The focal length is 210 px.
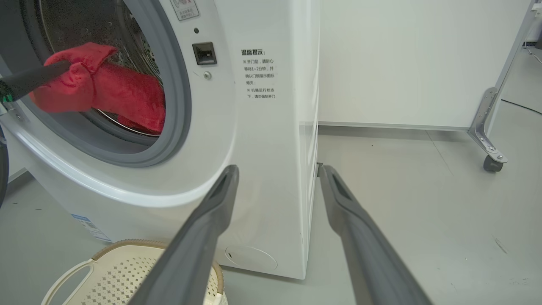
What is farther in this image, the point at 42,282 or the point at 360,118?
the point at 360,118

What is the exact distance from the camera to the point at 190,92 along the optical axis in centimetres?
24.1

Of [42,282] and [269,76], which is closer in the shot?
[269,76]

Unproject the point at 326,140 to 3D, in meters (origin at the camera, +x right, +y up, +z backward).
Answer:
(0.243, 0.109, -0.899)

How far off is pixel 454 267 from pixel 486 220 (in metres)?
0.196

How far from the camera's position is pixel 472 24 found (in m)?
0.543

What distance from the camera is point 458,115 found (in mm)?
713

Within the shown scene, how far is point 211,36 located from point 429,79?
750 millimetres

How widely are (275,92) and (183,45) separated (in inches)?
4.14

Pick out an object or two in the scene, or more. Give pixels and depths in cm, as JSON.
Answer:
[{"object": "washing machine", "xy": [262, 148], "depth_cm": 24.5}]

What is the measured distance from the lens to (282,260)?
1.333 feet

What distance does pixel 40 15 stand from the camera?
0.300 meters

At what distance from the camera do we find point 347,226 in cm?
7.9

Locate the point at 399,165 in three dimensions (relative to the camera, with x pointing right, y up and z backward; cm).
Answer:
(45.7, 0.1, -73.1)

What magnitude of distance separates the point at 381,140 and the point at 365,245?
0.909 metres

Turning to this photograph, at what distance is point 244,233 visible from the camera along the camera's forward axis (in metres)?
0.369

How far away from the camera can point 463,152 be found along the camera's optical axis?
747mm

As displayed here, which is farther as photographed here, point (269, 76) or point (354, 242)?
point (269, 76)
